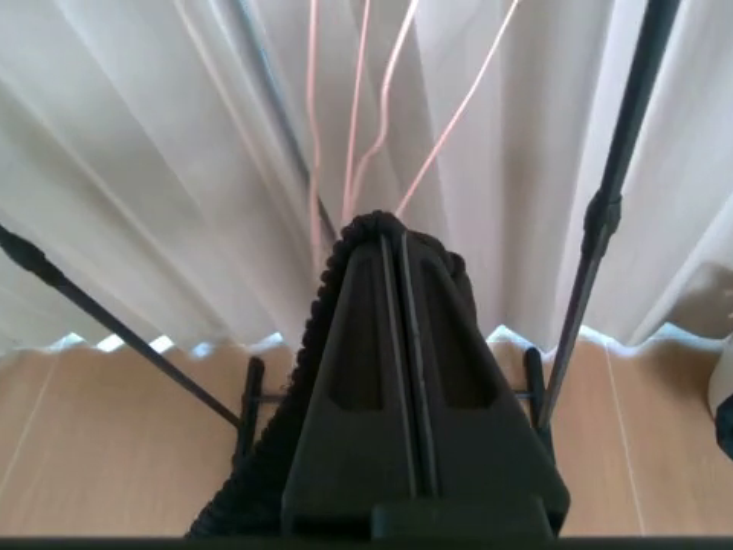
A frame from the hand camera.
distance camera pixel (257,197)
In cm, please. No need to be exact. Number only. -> 88
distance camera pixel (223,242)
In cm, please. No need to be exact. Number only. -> 91
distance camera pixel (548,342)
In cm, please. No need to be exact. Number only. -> 121
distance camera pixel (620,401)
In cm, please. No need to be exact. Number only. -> 118
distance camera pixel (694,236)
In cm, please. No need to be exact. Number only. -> 83
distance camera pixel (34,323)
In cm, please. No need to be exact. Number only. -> 143
